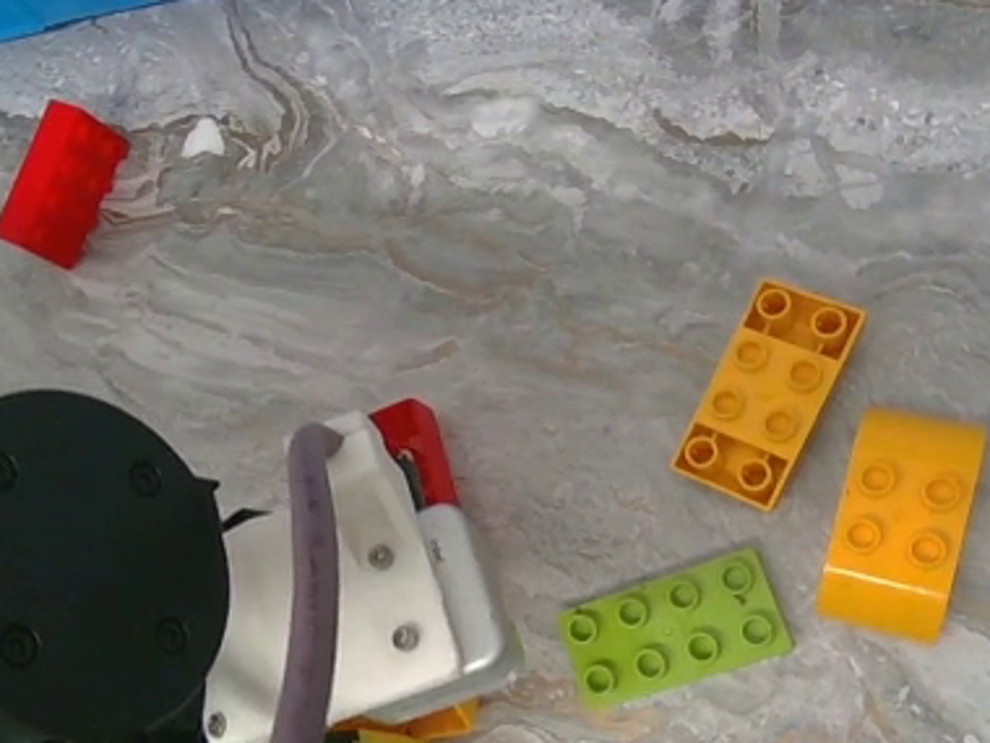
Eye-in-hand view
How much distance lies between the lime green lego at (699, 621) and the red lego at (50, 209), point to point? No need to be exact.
303 millimetres
